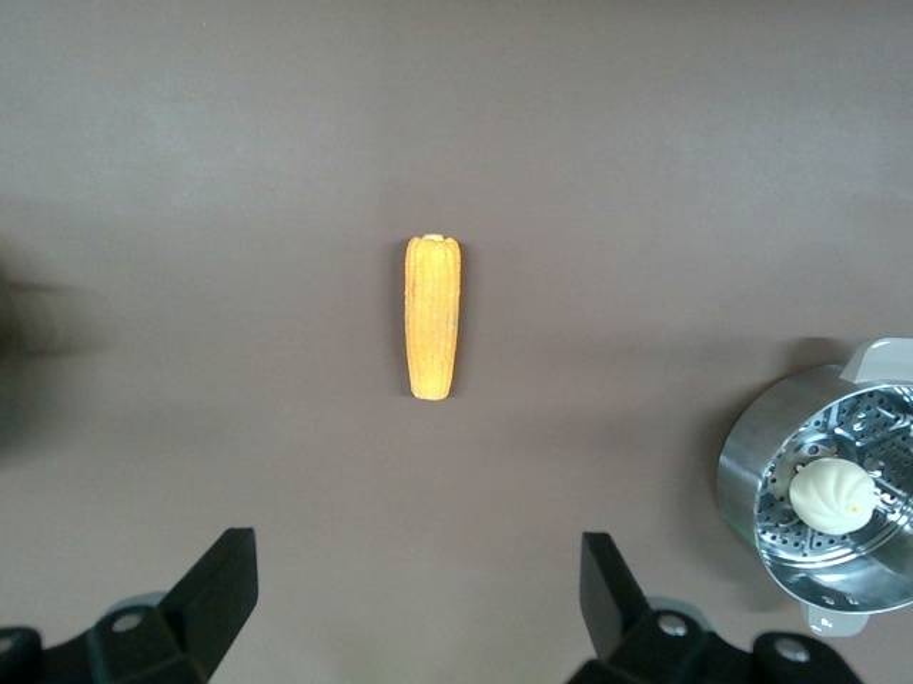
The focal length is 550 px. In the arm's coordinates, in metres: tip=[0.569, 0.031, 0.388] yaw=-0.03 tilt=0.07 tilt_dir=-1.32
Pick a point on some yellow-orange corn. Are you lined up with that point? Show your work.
Yellow-orange corn: at (432, 318)
Spot straight below the gripper: (436, 338)
Gap right in the image ≈ -0.004 m
Gap up in the image ≈ 0.019 m
Image right, in the arm's axes = (cos(yaw), sin(yaw)) = (cos(-0.03), sin(-0.03)) = (1.000, -0.030)
Image up, in the arm's axes = (-sin(yaw), cos(yaw)) = (0.030, 1.000)
Move = gap right × image right + gap up × image up = -0.004 × (1.000, -0.030) + 0.019 × (0.030, 1.000) = (-0.003, 0.019) m
Target = tip + move = (0.569, 0.031) + (-0.003, 0.019) = (0.566, 0.050) m
Distance to move = √((-0.003)² + 0.019²) = 0.019 m
Lined up (within 0.02 m)? 0.019 < 0.02, so yes
